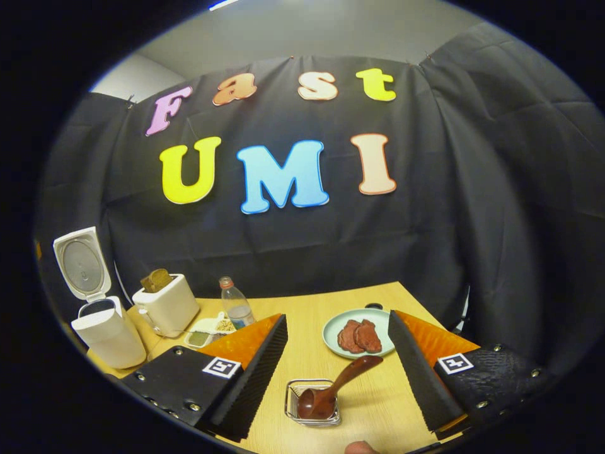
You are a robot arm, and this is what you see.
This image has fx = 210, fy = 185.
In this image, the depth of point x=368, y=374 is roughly 268 millimetres.
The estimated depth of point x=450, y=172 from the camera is 679 millimetres.
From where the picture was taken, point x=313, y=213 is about 767 millimetres away.
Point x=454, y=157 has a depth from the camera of 630 millimetres.
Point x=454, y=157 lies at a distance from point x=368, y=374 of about 919 millimetres.
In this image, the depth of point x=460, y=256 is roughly 620 millimetres.
